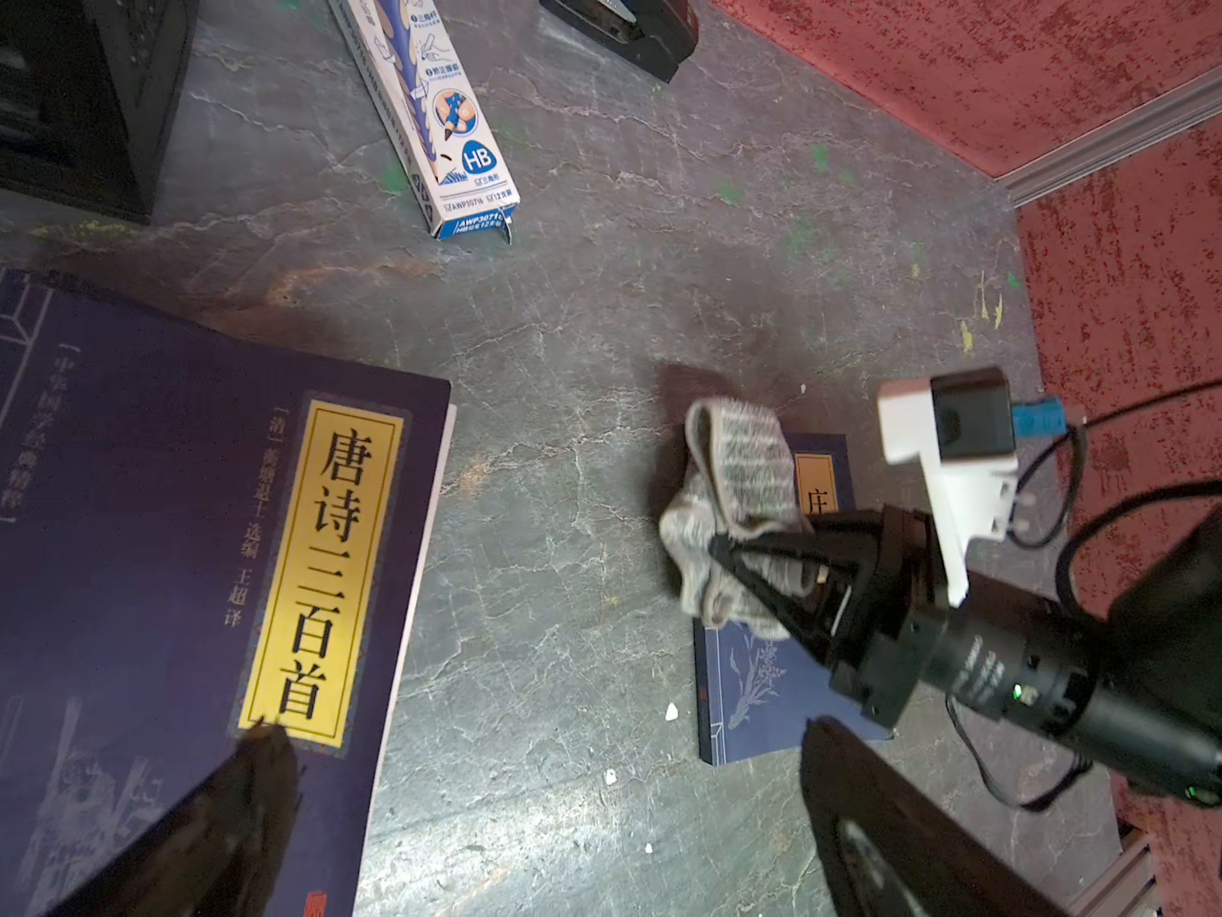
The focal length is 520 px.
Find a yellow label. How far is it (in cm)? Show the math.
Pixel: (303, 673)
Edges: (276, 563), (371, 583)
Apparent span = sqrt((371 - 276)^2 + (583 - 563)^2) = 97 px
Actual span: about 3.0 cm
Depth = focal length * actual span / apparent span = 520 * 3.0 / 97 = 16.1 cm
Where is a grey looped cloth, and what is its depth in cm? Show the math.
Pixel: (735, 494)
Edges: (671, 502), (807, 531)
Apparent span = sqrt((807 - 671)^2 + (531 - 502)^2) = 139 px
Actual span: about 7.4 cm
Depth = focal length * actual span / apparent span = 520 * 7.4 / 139 = 27.7 cm
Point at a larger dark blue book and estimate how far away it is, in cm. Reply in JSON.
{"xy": [135, 568], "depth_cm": 14.5}
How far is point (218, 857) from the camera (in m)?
0.074
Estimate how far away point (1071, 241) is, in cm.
64.4
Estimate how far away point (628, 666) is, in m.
0.281
